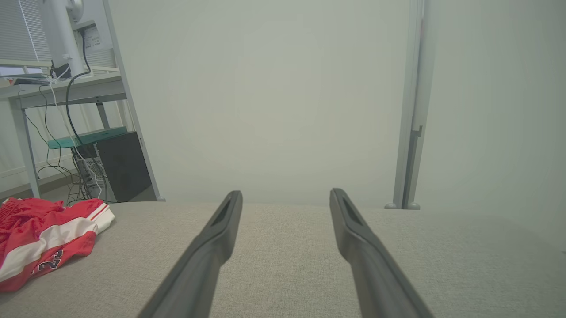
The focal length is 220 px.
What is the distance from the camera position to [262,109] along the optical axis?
2.333 ft

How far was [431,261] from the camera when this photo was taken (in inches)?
11.80

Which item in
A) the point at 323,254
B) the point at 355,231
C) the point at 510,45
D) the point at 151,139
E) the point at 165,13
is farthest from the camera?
the point at 151,139

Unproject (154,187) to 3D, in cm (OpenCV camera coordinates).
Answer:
(-54.4, 4.4, 92.5)

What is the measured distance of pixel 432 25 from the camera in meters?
0.545

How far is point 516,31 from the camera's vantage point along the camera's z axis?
50.0 cm

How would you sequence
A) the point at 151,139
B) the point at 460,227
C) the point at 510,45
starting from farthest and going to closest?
the point at 151,139 → the point at 510,45 → the point at 460,227

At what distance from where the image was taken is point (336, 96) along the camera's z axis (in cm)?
65.4

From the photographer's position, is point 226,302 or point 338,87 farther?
point 338,87

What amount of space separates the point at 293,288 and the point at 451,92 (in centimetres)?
66.2

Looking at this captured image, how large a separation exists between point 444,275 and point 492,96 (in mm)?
572

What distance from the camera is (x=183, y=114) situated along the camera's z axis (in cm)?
77.4

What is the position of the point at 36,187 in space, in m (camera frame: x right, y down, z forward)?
(-1.369, 0.057, 1.157)

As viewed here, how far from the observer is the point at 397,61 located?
23.23 inches

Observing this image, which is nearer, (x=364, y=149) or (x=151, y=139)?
(x=364, y=149)

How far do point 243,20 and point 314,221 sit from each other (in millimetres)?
611

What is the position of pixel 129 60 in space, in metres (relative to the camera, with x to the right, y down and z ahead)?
(-0.536, -0.410, 0.748)

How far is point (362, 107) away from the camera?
649 mm

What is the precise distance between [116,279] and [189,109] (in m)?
0.606

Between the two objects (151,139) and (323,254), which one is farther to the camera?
(151,139)

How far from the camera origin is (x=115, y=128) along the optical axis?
52.85 inches

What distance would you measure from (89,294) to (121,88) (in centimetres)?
84.4

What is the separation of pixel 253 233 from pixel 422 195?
588mm
